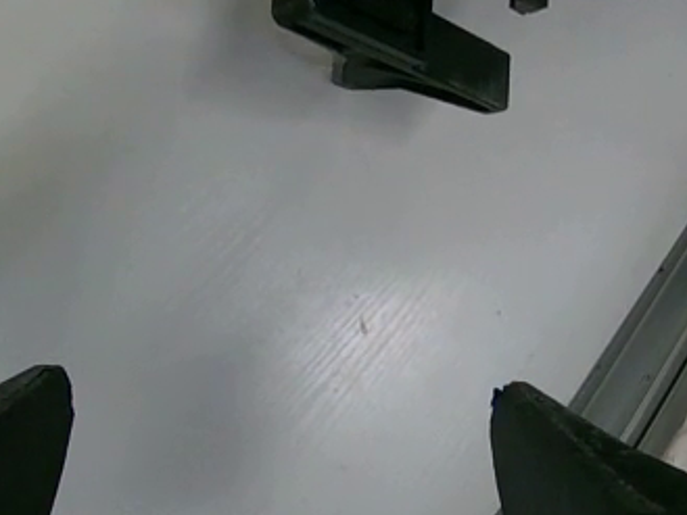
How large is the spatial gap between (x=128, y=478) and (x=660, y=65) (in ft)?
1.13

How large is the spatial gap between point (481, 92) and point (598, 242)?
0.550ft

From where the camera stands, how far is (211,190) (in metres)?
0.31

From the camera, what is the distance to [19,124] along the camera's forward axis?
0.28 m

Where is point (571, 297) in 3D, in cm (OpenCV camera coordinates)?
(11.0, 2.0, 40.1)

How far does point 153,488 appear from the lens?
0.947ft

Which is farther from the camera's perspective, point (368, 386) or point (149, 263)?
point (368, 386)

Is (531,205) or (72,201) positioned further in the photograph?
(531,205)

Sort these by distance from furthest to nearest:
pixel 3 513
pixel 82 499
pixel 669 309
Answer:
pixel 669 309
pixel 82 499
pixel 3 513

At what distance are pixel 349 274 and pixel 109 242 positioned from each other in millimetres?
99

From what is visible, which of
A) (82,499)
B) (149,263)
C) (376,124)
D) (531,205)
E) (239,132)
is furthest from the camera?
(531,205)

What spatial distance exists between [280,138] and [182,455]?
0.13m

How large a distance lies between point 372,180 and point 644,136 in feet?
0.56

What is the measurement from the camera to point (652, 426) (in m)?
0.43

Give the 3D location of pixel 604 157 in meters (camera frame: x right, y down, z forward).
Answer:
(0.131, -0.050, 0.421)

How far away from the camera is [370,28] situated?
0.23m

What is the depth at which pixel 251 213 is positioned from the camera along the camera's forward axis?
31.9 centimetres

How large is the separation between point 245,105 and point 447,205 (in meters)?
0.10

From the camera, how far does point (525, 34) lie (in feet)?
1.31

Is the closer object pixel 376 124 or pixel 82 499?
pixel 82 499

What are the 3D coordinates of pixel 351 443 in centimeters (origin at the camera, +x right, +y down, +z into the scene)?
(0.3, 7.6, 33.2)

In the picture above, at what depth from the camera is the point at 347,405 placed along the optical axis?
0.33 metres

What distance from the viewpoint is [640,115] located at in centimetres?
43.7
